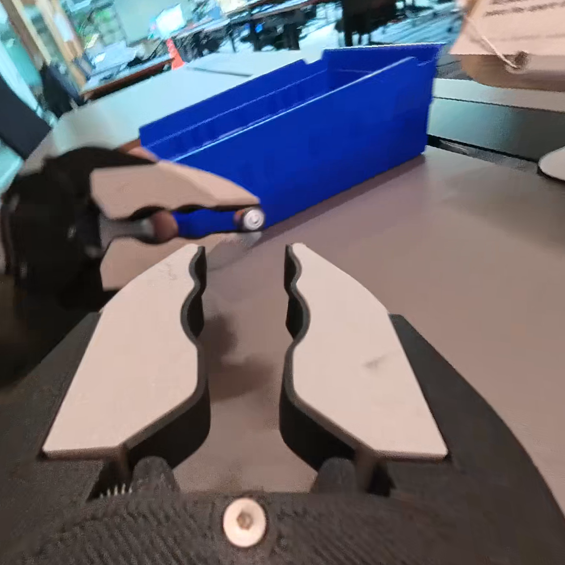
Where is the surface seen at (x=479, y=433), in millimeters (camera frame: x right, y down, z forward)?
(35, 27, 71)

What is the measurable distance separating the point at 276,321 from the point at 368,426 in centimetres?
19.6

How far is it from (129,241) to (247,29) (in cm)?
556.9

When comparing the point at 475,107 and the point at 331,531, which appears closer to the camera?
the point at 331,531

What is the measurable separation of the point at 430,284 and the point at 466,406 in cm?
19.4

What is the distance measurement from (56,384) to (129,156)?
0.14 meters

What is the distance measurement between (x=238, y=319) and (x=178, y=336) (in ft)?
0.63

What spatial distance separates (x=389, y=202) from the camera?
0.35 meters

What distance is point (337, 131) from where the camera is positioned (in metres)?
0.34

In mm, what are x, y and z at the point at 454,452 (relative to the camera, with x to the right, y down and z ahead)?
(29, 29, 68)

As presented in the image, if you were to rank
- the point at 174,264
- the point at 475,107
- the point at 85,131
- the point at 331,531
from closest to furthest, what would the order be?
the point at 331,531
the point at 174,264
the point at 475,107
the point at 85,131

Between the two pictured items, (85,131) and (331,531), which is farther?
(85,131)

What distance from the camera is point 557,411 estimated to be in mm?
180

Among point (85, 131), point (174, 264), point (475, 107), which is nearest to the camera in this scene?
point (174, 264)

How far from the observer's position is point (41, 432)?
0.203 ft

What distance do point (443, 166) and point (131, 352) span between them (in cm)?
37.8

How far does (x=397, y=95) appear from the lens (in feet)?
1.14

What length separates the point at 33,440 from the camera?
6.1 cm

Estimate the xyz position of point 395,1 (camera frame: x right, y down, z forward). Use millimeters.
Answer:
(945, -2401, 3107)

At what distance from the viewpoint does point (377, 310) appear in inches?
3.89

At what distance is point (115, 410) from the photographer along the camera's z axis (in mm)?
67

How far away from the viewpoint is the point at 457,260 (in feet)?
0.88
